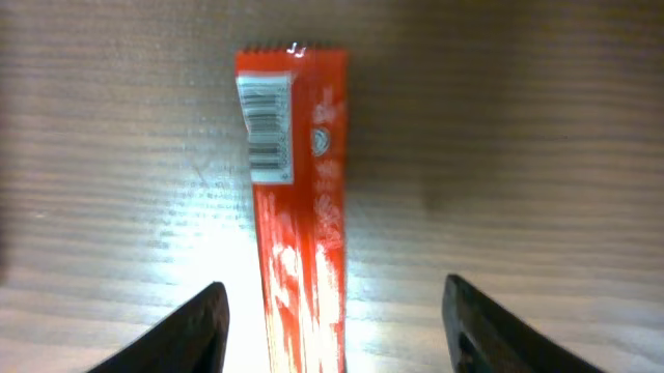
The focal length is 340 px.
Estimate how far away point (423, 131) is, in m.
0.115
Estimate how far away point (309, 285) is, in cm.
10.5
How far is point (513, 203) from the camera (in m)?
0.121
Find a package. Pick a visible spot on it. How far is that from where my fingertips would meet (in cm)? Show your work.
Where the fingertips would meet: pixel (328, 308), depth ≈ 9.5 cm
Package: pixel (292, 78), depth ≈ 9.0 cm
Ahead = object depth − fingertip depth = 9.0 − 9.5 = -0.5 cm
Right of the fingertips ≈ -1.0 cm
Down from the fingertips ≈ -6.3 cm
Total distance = √(ahead² + right² + down²) = √((-0.5)² + (-1.0)² + (-6.3)²) = 6.4 cm
